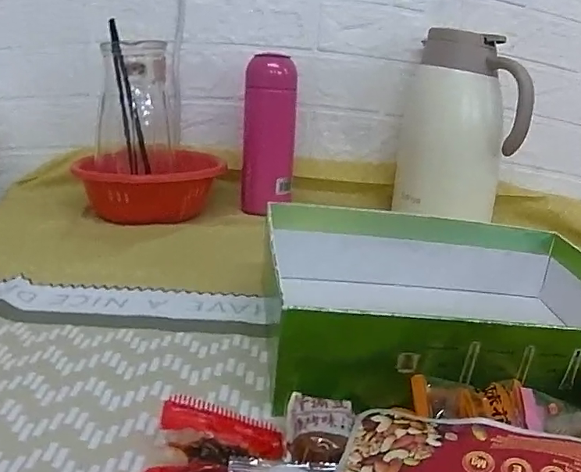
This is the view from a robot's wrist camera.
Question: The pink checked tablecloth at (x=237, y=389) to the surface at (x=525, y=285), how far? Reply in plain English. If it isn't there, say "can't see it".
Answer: can't see it

Question: Locate a green box with one point. If it isn't there, say "can't see it".
Answer: (x=472, y=328)

